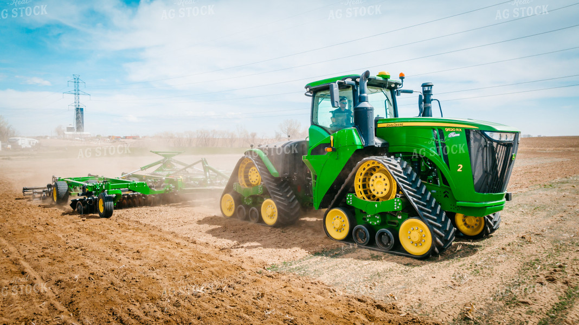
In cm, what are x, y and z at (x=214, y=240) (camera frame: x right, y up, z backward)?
(-152, -157, -713)

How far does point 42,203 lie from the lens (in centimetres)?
1206

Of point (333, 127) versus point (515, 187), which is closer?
point (333, 127)

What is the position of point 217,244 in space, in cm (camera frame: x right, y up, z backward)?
(-140, -158, -680)

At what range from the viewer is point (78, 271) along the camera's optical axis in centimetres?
520

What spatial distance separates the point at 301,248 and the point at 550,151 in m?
39.7

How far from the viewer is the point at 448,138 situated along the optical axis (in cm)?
555

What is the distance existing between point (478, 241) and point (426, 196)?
5.80 ft

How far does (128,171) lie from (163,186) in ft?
43.8

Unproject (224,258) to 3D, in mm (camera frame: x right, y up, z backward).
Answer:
(-1079, -1589, -5816)

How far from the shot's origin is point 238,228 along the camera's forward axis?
8.09 meters

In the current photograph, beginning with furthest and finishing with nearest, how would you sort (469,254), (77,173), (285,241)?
(77,173) > (285,241) > (469,254)

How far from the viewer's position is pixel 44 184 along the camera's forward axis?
711 inches

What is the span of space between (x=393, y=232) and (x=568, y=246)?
9.29ft

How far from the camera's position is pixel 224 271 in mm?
5172

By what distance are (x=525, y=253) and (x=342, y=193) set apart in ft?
9.76

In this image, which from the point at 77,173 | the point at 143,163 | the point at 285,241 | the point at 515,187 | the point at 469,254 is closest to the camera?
the point at 469,254

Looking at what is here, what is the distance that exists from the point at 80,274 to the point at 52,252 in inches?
64.9

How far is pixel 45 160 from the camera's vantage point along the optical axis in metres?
35.2

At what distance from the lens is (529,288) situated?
4219 millimetres

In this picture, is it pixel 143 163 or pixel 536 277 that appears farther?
pixel 143 163

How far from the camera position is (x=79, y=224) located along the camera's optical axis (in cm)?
866
